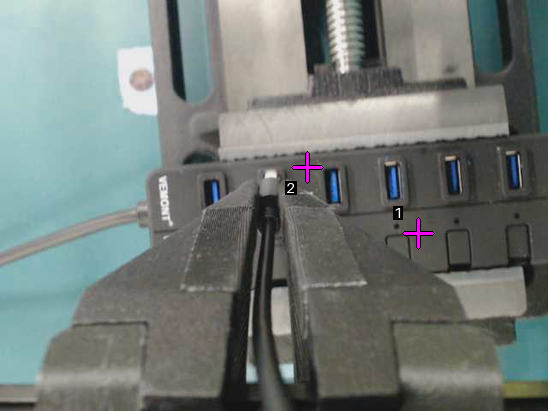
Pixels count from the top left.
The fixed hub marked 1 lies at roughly 7.5 in from the camera.
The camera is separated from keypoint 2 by 7.5 in.
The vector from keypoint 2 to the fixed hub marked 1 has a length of 1.8 in.
